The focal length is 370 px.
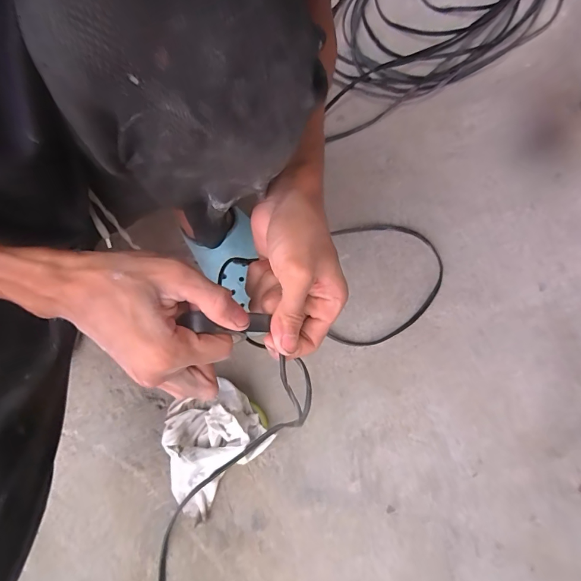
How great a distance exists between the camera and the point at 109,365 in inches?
22.89

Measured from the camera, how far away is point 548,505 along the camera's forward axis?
17.10 inches

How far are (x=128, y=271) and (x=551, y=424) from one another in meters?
0.520

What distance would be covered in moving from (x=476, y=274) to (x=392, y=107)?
0.320m

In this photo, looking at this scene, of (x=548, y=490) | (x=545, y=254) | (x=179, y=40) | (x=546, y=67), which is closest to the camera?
(x=179, y=40)

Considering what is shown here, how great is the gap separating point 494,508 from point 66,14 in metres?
0.574

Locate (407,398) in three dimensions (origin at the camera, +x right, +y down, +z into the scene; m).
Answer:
(0.160, 0.147, 0.501)

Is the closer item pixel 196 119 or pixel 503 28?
pixel 196 119

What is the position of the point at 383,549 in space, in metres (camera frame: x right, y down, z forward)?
(0.114, 0.317, 0.451)

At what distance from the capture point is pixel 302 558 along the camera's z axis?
1.515 feet

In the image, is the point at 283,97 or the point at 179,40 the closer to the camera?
the point at 179,40

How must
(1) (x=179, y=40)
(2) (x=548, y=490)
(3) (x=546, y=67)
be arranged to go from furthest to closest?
(3) (x=546, y=67) → (2) (x=548, y=490) → (1) (x=179, y=40)

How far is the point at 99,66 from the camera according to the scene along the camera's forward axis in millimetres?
128

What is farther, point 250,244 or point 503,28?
point 503,28

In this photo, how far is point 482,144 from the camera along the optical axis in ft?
1.972

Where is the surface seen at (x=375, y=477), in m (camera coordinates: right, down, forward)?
(0.110, 0.243, 0.478)

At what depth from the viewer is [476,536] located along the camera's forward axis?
0.438 meters

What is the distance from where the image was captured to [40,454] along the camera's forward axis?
1.049 ft

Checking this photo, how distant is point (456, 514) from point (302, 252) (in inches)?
16.00

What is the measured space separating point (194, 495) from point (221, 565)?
0.305 feet

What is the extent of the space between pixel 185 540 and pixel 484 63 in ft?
2.905

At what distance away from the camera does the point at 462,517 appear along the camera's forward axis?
0.447m

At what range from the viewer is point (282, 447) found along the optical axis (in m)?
0.507
